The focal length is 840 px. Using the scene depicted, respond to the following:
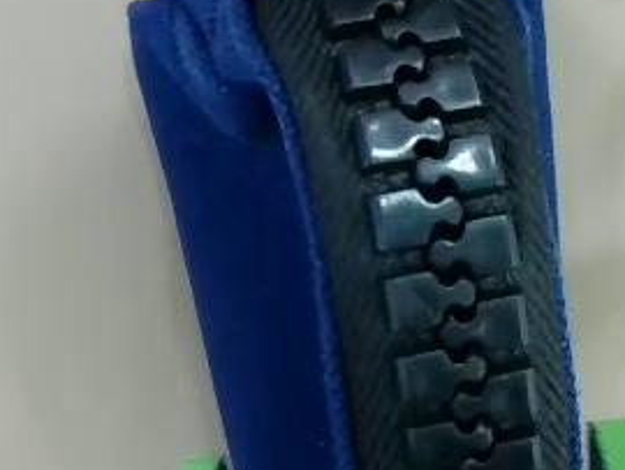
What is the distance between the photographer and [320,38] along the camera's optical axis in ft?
0.287

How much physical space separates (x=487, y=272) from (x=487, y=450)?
0.069 ft

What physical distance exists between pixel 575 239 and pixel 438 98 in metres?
0.108

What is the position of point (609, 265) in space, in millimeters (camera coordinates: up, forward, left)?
(-7, 183, -68)

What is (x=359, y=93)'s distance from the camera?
0.086 m

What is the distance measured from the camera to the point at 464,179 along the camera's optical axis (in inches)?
3.31

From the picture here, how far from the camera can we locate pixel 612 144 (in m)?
0.173

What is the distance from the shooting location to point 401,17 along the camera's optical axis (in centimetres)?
8.5

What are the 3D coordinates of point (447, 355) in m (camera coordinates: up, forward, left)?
(-0.013, 0.088, -0.014)

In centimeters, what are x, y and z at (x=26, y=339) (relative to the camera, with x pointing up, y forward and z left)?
(-2.4, 18.7, 6.6)

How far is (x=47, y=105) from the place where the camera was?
16.9 centimetres

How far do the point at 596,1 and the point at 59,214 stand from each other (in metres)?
0.122

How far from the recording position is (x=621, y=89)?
16.9cm

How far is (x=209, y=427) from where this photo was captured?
0.639 ft

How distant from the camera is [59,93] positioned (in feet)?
0.551

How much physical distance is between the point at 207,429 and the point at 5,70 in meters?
0.094
